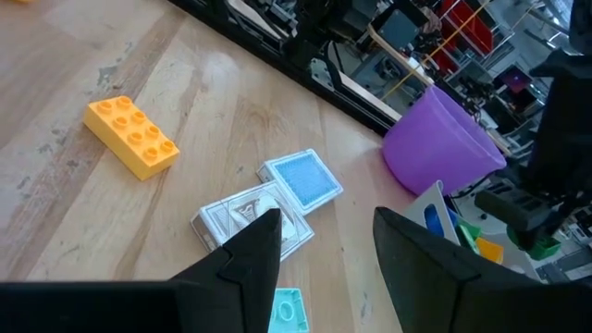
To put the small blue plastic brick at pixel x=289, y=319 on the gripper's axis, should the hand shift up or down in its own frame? down
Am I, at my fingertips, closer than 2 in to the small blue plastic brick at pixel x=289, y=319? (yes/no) no
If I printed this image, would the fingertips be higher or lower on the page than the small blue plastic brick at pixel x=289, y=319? higher
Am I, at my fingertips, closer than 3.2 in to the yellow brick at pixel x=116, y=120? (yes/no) no
